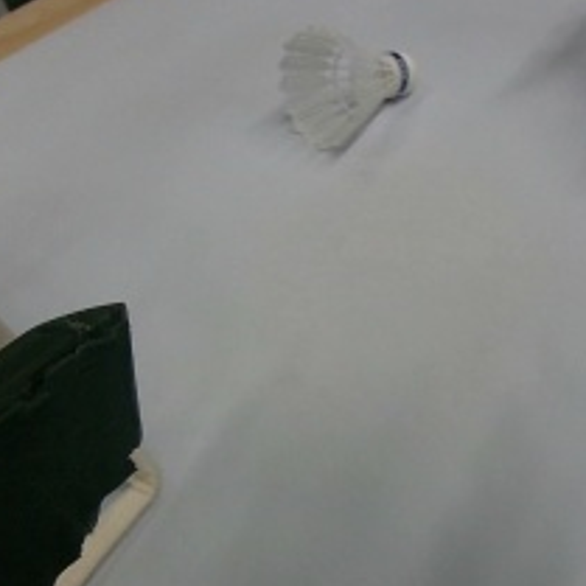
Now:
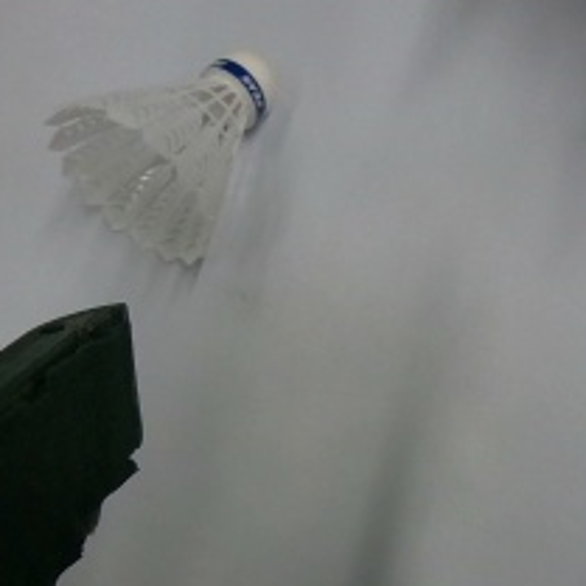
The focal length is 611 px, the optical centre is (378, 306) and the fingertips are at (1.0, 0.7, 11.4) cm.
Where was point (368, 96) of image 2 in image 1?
[476, 98]
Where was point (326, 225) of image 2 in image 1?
[427, 150]
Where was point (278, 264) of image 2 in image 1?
[390, 163]
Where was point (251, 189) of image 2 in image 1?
[385, 128]
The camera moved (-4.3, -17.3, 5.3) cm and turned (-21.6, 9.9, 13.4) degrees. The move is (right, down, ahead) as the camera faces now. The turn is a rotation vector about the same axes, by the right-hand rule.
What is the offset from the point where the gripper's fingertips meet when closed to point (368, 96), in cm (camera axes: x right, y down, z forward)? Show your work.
In image 1: (476, 98)
Lens distortion: small
Corrected for the turn = (476, 98) rotated by (21.6, -9.9, -13.4) degrees = (286, -219)
Shift in y = -219 − 96 = -315 px
Pixels from centre = -219 − 306 = -525 px
Depth = (focal length × move down − pixels from centre × move ahead) / shift = (611 × (-17.3) − (-525) × 5.3) / (-315) = (-10570.3 − (-2782.5)) / (-315) = -7787.8 / (-315) = 24.7 cm
Right of the camera = (x − centre x) × depth / focal length = (368 − 378) × 24.7 / 611 = -0.4 cm
Down from the camera = (y − centre y) × depth / focal length = (96 − 306) × 24.7 / 611 = -8.5 cm
Offset = (right, down, depth) − fingertips = (-0.4, -8.5, 24.7) − (1.0, 0.7, 11.4) = (-1.4, -9.2, 13.3) cm
Is that point where the fingertips would close? no
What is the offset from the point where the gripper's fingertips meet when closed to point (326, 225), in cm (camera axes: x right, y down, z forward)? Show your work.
In image 1: (427, 150)
Lens distortion: small
Corrected for the turn = (427, 150) rotated by (21.6, -9.9, -13.4) degrees = (244, -133)
Shift in y = -133 − 225 = -358 px
Pixels from centre = -133 − 306 = -439 px
Depth = (focal length × move down − pixels from centre × move ahead) / shift = (611 × (-17.3) − (-439) × 5.3) / (-358) = (-10570.3 − (-2326.7)) / (-358) = -8243.6 / (-358) = 23.0 cm
Right of the camera = (x − centre x) × depth / focal length = (326 − 378) × 23.0 / 611 = -2.0 cm
Down from the camera = (y − centre y) × depth / focal length = (225 − 306) × 23.0 / 611 = -3.0 cm
Offset = (right, down, depth) − fingertips = (-2.0, -3.0, 23.0) − (1.0, 0.7, 11.4) = (-3.0, -3.7, 11.6) cm
Is that point where the fingertips would close? no
